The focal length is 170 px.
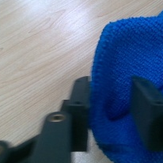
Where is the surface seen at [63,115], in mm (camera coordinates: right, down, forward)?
(-7, 14, 71)

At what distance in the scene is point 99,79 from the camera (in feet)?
0.300

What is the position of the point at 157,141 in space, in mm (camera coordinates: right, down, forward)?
(33, 26, 73)

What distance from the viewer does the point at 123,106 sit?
102 mm

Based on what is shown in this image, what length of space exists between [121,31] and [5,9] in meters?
0.242

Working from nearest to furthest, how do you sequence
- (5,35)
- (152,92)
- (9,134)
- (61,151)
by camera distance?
1. (61,151)
2. (152,92)
3. (9,134)
4. (5,35)

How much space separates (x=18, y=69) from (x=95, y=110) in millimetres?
127

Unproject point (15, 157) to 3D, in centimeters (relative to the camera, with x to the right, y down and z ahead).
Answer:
(-2.3, 2.7, 6.2)

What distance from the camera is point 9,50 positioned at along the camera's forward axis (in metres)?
0.211

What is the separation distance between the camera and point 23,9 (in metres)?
0.261

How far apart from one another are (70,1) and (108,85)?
203mm

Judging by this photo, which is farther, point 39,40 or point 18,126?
point 39,40

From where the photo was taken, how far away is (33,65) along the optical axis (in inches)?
7.51

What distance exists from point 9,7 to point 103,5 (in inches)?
5.68

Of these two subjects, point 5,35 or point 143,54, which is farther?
point 5,35

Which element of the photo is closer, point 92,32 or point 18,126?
point 18,126

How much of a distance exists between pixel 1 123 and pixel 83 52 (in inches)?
4.19

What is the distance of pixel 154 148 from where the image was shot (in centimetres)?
7.3

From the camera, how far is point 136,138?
0.092m

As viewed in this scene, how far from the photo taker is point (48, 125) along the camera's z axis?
0.216 feet

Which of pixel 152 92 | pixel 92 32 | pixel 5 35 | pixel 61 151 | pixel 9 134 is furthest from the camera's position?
pixel 5 35

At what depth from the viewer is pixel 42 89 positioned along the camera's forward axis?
17.1 centimetres

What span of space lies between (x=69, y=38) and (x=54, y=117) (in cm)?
15.1
